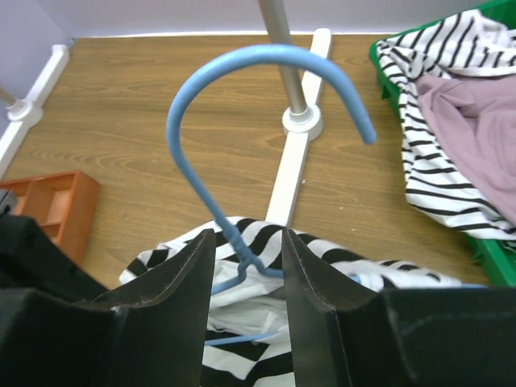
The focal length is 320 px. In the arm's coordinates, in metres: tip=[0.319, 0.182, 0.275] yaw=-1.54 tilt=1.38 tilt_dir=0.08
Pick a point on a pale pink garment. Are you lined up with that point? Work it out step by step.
Pale pink garment: at (468, 112)
Going straight down, the gripper lands at: (308, 314)
Gap right in the image ~ 0.218 m
Gap up in the image ~ 0.215 m
Image right, in the arm's axes = (cos(yaw), sin(yaw)) = (cos(-1.54), sin(-1.54)) = (0.031, -1.000)
Image up, in the arm's axes = (-sin(yaw), cos(yaw)) = (1.000, 0.031)
Move = gap right * image right + gap up * image up = 0.218 * (0.031, -1.000) + 0.215 * (1.000, 0.031) = (0.222, -0.211) m
New position = tip + move = (0.319, 0.182) + (0.222, -0.211) = (0.541, -0.029) m
Distance to move = sqrt(0.222**2 + (-0.211)**2) = 0.306 m
Lined up (within 0.02 m)? 0.306 >= 0.02, so no
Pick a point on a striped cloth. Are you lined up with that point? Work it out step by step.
Striped cloth: at (468, 44)
Going straight down, the gripper lands at: (308, 314)
Gap right in the image ~ 0.243 m
Gap up in the image ~ 0.315 m
Image right, in the arm's axes = (cos(yaw), sin(yaw)) = (cos(-1.54), sin(-1.54)) = (0.031, -1.000)
Image up, in the arm's axes = (-sin(yaw), cos(yaw)) = (1.000, 0.031)
Move = gap right * image right + gap up * image up = 0.243 * (0.031, -1.000) + 0.315 * (1.000, 0.031) = (0.323, -0.233) m
New position = tip + move = (0.319, 0.182) + (0.323, -0.233) = (0.642, -0.051) m
Distance to move = sqrt(0.323**2 + (-0.233)**2) = 0.398 m
Lined up (within 0.02 m)? 0.398 >= 0.02, so no
